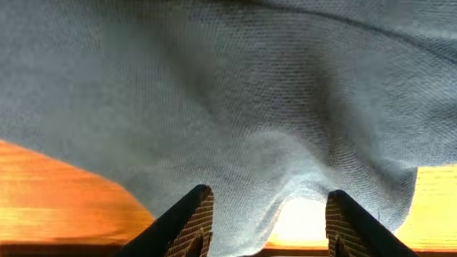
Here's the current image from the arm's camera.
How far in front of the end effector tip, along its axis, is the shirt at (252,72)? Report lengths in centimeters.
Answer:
Approx. 3.4 centimeters.
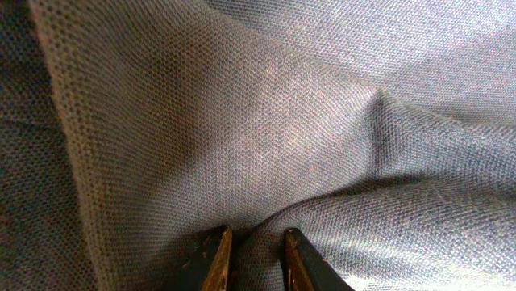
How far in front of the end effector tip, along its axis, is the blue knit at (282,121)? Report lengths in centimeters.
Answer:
Approx. 0.7 centimeters.
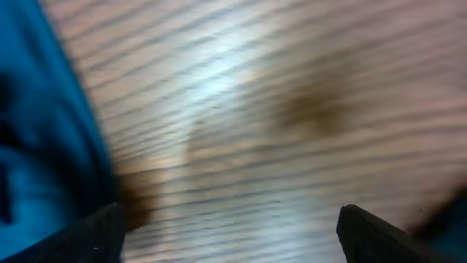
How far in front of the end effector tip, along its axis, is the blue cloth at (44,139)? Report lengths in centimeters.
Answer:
Approx. 6.5 centimeters.
